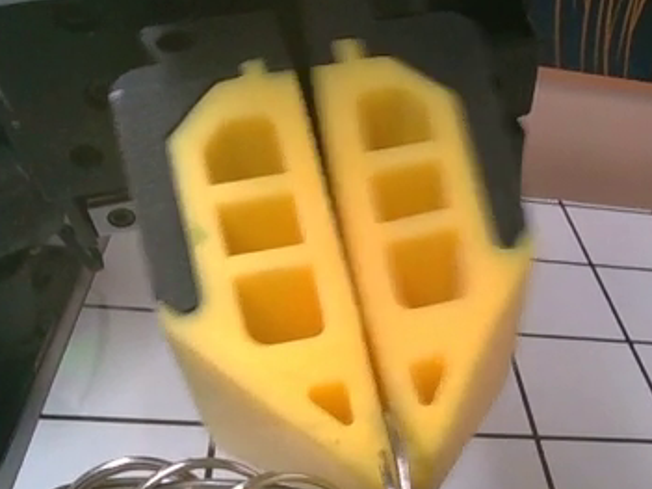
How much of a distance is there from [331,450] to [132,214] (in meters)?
0.089

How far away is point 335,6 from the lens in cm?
11.9

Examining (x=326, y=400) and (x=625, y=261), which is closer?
(x=326, y=400)

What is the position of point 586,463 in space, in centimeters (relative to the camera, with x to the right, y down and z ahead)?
(16.2, 13.7, 43.7)

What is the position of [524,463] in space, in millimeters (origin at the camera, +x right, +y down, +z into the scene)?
(122, 134, 433)

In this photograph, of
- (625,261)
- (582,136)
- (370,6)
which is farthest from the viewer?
(582,136)

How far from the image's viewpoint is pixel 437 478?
0.094m

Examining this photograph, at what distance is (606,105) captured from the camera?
715mm

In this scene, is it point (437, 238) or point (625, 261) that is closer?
point (437, 238)

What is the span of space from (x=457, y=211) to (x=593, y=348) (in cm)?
47.0

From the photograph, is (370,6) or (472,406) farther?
(370,6)

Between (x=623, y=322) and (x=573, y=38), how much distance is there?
0.929ft

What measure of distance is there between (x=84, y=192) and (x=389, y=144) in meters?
0.067

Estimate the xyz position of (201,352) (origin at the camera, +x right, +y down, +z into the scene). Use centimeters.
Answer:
(-1.6, 1.4, 9.6)

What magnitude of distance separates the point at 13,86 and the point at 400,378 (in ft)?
0.271

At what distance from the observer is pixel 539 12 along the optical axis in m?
0.668

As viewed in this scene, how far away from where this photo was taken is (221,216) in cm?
10.3

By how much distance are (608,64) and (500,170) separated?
65.9 cm

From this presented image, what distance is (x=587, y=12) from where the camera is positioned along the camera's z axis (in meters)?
0.668

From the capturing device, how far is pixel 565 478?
0.426 metres

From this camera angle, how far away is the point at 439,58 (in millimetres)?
113

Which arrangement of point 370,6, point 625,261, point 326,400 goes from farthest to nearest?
point 625,261
point 370,6
point 326,400

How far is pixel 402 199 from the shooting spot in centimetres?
10.8
